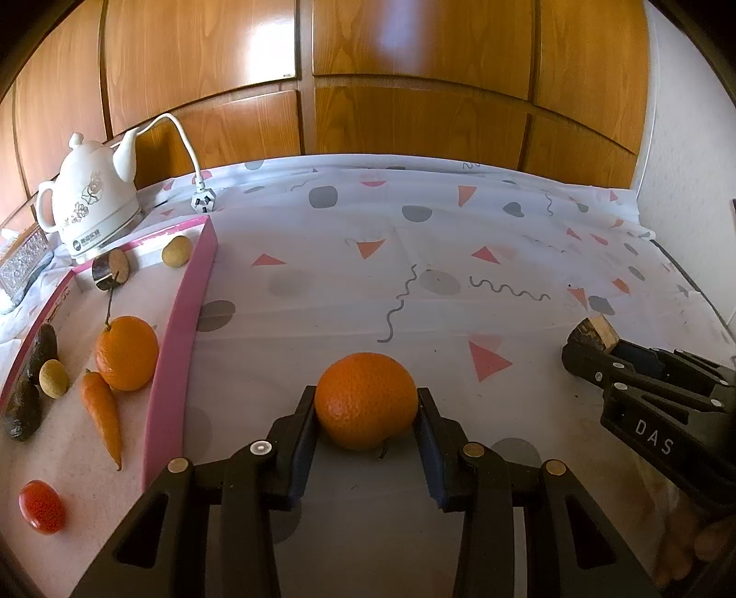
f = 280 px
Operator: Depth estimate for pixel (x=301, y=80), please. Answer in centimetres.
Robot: 30.2 centimetres
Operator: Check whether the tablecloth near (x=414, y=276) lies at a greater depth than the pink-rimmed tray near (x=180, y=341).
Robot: Yes
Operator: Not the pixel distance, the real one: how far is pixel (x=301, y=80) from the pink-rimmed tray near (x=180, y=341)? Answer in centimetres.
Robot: 41.2 centimetres
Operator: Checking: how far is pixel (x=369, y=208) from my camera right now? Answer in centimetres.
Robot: 27.9 centimetres
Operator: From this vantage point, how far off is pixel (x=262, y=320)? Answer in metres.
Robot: 0.160 metres
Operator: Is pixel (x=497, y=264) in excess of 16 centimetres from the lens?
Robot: Yes
